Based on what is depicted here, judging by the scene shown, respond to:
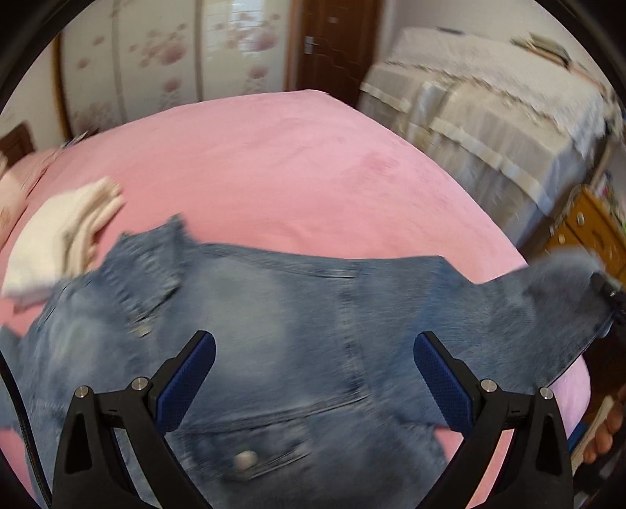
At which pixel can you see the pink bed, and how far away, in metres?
[274,165], 0.484 metres

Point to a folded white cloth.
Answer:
(59, 243)

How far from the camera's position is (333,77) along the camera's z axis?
2054 millimetres

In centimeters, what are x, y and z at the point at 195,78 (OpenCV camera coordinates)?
(-90.2, -143.2, 127.5)

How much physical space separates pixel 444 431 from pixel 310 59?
9.309 ft

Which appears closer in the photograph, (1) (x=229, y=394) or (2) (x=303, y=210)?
(1) (x=229, y=394)

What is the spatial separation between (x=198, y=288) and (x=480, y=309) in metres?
0.381

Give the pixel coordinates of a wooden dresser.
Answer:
(587, 227)

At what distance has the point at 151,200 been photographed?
39.6cm

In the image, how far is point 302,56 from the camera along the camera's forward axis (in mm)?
1790

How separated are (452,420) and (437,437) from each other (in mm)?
186

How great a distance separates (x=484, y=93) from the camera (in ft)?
2.188

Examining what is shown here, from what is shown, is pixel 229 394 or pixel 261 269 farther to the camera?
pixel 261 269

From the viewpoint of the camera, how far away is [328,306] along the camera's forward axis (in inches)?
10.85

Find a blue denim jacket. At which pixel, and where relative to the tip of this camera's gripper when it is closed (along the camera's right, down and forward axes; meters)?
[297,313], offset (-0.017, 0.020, 0.137)

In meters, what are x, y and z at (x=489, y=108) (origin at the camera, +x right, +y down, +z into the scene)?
(0.745, -0.662, 0.651)

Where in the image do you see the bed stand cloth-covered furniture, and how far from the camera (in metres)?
[489,118], 0.663 metres

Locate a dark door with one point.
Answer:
(337, 43)

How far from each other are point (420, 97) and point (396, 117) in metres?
0.250

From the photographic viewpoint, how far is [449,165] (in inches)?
36.17

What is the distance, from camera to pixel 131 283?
0.257m

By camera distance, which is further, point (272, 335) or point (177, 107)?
point (177, 107)

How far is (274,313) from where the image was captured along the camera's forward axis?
265 mm
